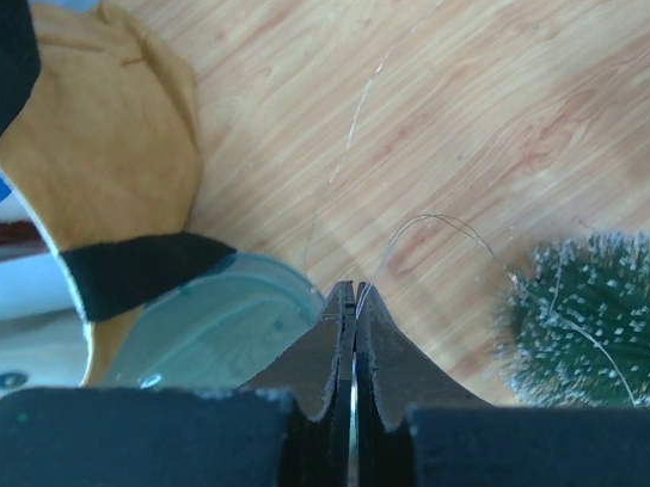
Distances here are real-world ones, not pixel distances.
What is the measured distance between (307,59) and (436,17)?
109 millimetres

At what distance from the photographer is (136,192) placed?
34.5 cm

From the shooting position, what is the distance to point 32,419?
0.113ft

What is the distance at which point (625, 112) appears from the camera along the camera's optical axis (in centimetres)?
37.6

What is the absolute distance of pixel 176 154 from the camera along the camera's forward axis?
0.388 meters

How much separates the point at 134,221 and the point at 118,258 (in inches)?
3.60

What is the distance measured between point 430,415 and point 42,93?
0.956 feet

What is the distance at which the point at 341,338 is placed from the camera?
0.331 ft

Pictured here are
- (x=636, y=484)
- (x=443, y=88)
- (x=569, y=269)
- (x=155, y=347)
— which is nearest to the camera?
(x=636, y=484)

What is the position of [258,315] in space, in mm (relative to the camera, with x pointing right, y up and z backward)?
(-53, -59, -427)

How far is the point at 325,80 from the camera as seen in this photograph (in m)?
0.421

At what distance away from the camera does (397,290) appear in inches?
16.01

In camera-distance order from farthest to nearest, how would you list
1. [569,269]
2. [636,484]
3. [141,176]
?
[569,269]
[141,176]
[636,484]

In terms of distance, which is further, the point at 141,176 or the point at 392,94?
the point at 392,94

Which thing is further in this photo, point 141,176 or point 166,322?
point 166,322

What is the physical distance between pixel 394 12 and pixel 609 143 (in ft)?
0.651

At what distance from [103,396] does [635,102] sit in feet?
1.437

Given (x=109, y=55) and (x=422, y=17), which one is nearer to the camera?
(x=109, y=55)

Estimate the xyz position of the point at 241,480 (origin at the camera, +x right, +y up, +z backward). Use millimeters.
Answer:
(-5, -14, -31)

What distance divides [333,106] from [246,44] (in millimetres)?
93

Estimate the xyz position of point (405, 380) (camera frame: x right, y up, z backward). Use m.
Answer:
(0.013, -0.021, -0.080)

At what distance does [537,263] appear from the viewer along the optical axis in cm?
38.5

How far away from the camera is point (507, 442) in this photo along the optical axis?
0.032m
